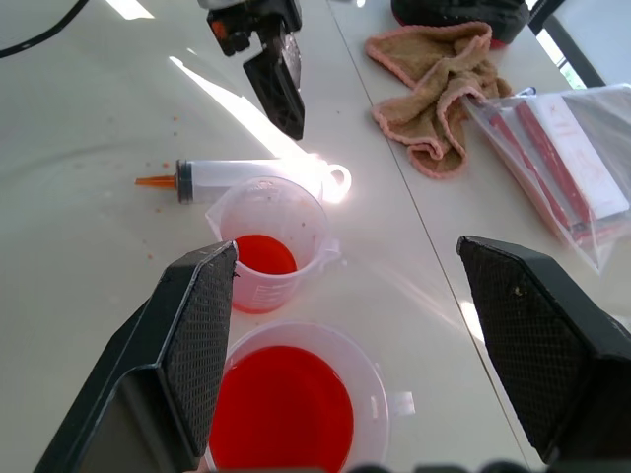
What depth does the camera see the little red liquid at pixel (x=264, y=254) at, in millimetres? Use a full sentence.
The estimated depth of the little red liquid at pixel (x=264, y=254) from the camera is 307 millimetres.
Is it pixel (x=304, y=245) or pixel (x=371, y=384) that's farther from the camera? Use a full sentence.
Between pixel (x=304, y=245) and pixel (x=371, y=384), the more distant from the lens is pixel (x=304, y=245).
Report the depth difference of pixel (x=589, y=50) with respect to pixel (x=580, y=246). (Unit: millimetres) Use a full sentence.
The front-to-back separation from pixel (x=580, y=246) back to pixel (x=589, y=50) is 457 millimetres.
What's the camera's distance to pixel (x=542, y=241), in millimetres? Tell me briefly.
The distance between the lens and pixel (x=542, y=241) is 439 millimetres.
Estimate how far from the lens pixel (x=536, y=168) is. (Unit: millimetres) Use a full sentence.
Relative to the camera, pixel (x=536, y=168) sits at a depth of 441 millimetres.
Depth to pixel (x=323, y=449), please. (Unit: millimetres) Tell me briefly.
From the lens, pixel (x=323, y=449) is about 230 millimetres away.
